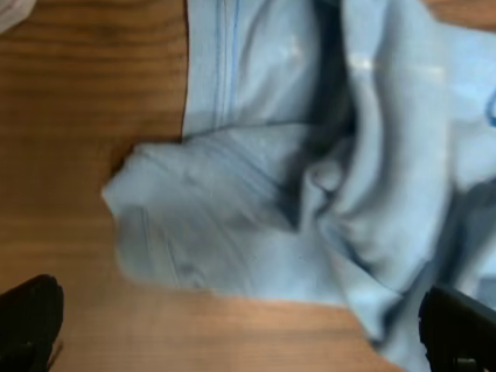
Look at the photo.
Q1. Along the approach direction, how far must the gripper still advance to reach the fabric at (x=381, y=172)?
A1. 5.0 centimetres

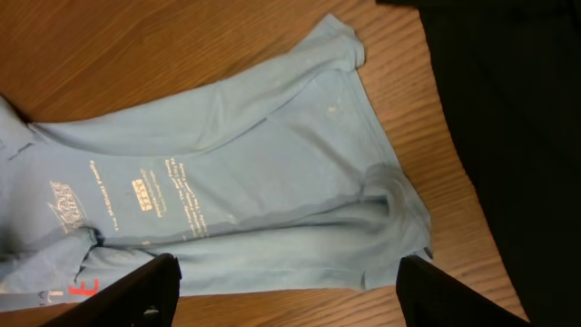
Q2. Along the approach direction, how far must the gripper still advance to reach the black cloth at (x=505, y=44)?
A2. 19.3 centimetres

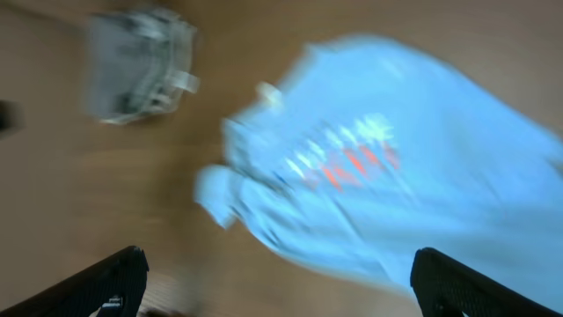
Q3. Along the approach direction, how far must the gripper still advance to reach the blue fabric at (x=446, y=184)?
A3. 25.2 centimetres

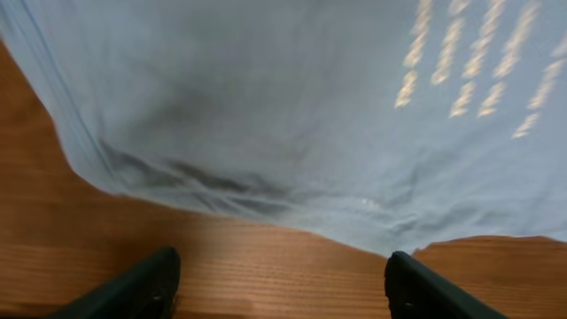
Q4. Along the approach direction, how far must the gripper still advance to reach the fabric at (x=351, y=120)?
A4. 10.9 centimetres

